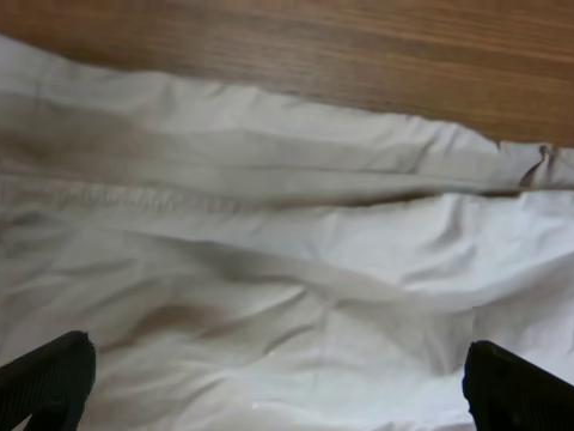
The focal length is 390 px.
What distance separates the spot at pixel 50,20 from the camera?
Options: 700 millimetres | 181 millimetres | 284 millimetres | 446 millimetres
181 millimetres

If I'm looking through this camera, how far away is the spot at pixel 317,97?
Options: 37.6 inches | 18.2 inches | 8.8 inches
8.8 inches

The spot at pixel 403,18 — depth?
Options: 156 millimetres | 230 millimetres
230 millimetres

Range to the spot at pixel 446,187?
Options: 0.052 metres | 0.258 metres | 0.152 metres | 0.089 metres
0.258 metres

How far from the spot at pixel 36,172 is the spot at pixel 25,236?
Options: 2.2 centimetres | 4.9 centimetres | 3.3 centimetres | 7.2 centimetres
3.3 centimetres

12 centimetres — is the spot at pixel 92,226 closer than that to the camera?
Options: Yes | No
No

